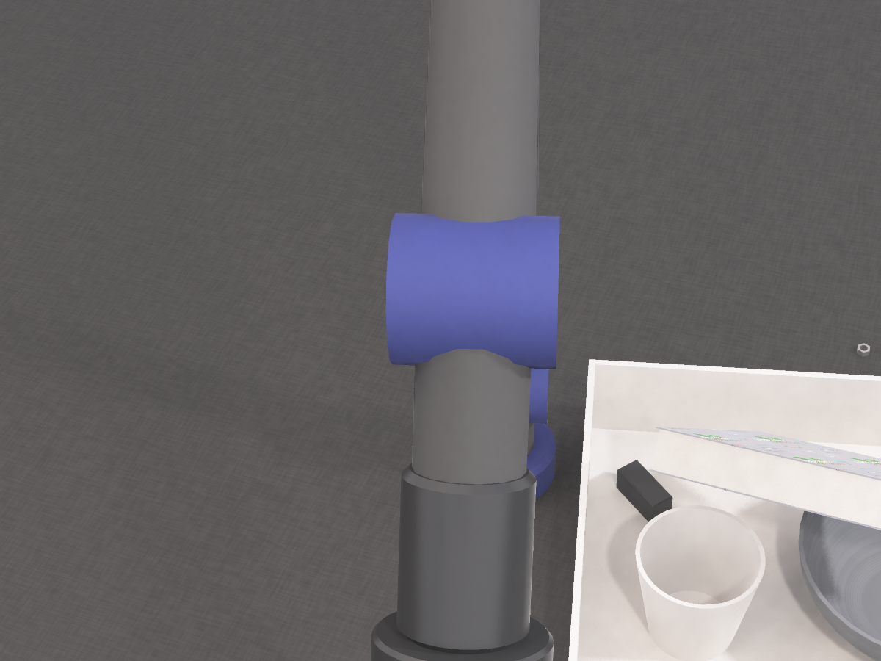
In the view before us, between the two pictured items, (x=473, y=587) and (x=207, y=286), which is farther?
(x=207, y=286)

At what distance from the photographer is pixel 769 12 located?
167.2 cm

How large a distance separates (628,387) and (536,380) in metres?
0.12

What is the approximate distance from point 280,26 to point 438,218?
1127 millimetres

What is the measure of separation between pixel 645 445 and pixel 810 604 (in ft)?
0.60

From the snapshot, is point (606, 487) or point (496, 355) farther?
point (606, 487)

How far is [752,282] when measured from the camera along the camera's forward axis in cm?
138.1

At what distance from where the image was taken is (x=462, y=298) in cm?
58.5

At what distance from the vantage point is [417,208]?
1465mm

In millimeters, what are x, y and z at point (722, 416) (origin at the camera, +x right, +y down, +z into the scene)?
(217, 67, 1237)

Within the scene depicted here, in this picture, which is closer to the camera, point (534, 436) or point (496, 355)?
point (496, 355)

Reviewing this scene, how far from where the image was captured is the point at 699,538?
1115 millimetres

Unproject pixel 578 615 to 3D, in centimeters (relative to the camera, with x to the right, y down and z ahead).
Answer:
(9.0, 18.6, 105.0)

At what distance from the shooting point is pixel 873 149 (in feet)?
4.94

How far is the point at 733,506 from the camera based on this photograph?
1202 millimetres

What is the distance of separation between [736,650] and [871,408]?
0.740 feet

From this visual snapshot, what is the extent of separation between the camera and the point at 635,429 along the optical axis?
4.128ft

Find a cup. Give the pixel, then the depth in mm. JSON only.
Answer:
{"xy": [697, 573], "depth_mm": 1134}
